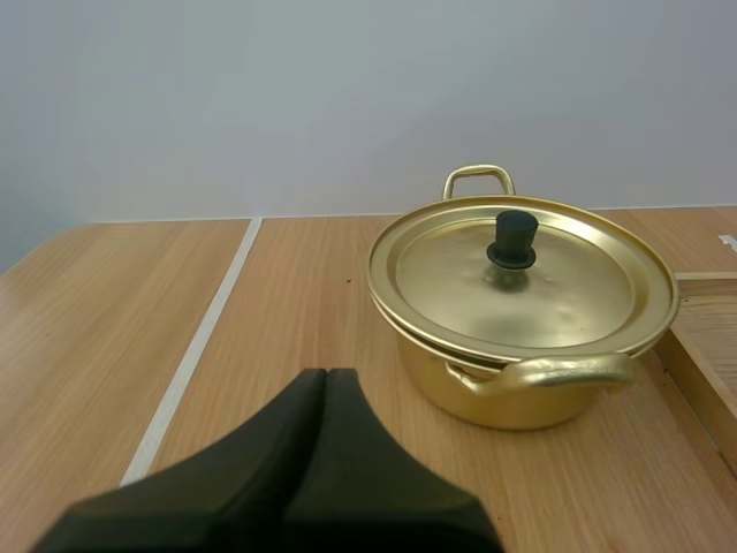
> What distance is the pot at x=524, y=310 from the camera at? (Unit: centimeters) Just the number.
22.6
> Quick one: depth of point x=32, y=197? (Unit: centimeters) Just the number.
47.0
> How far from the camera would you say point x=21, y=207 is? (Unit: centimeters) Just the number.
47.8
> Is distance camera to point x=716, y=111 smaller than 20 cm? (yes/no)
No
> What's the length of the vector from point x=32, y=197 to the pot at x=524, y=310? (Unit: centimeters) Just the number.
51.2
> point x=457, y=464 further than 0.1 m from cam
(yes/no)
Yes
